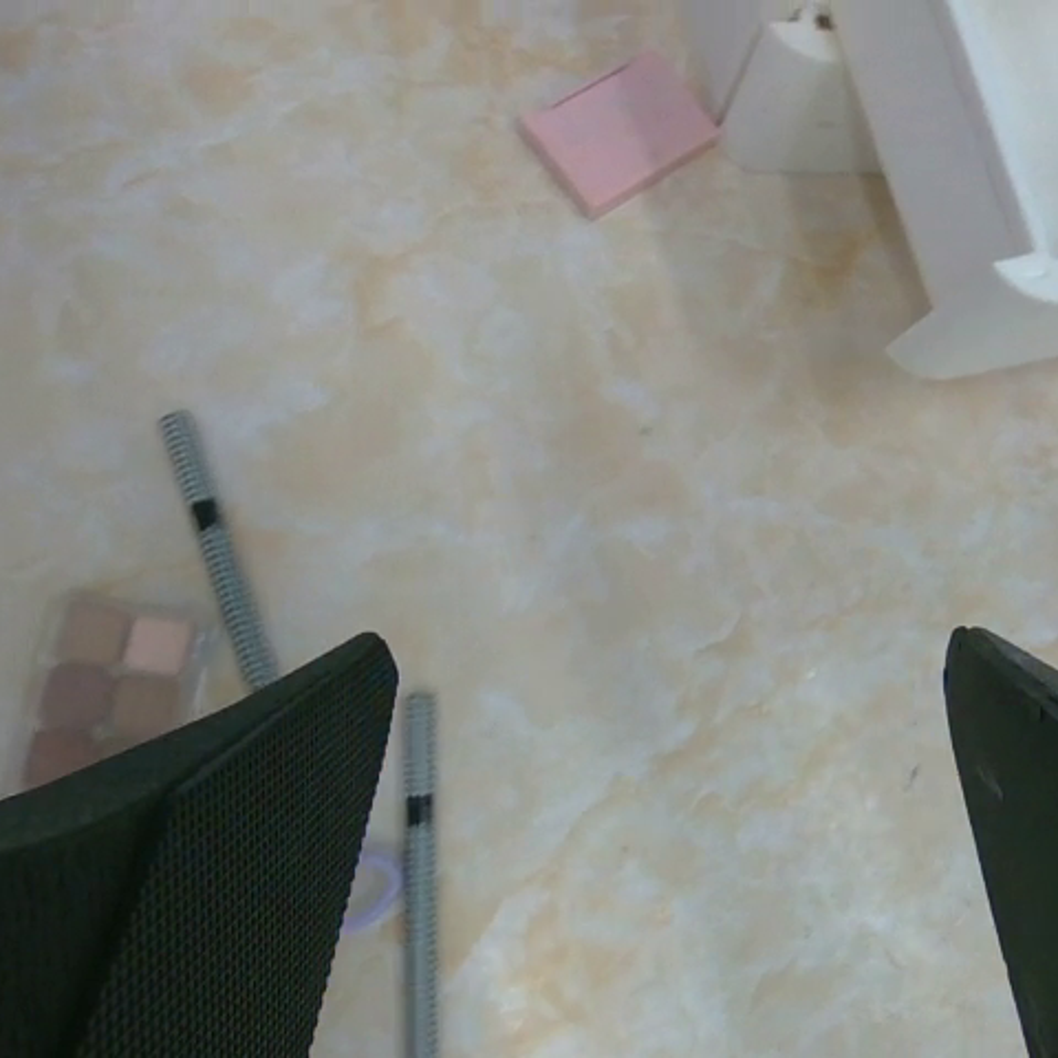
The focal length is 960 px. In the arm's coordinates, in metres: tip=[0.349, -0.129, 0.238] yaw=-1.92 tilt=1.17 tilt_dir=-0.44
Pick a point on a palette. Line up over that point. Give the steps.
Palette: at (117, 682)
Spot straight below the gripper: (547, 746)
Gap right in the picture ≈ -0.150 m
Gap up in the picture ≈ 0.019 m
Picture right, in the arm's axes = (cos(yaw), sin(yaw)) = (cos(-1.92), sin(-1.92)) = (-0.342, -0.940)
Picture up, in the arm's axes = (-sin(yaw), cos(yaw)) = (0.940, -0.342)
Move = gap right × picture right + gap up × picture up = -0.150 × (-0.342, -0.940) + 0.019 × (0.940, -0.342) = (0.069, 0.135) m
Target = tip + move = (0.349, -0.129) + (0.069, 0.135) = (0.418, 0.006) m
Distance to move = √(0.069² + 0.135²) = 0.152 m
Lined up to begin with (within 0.02 m)? 0.152 ≥ 0.02, so no
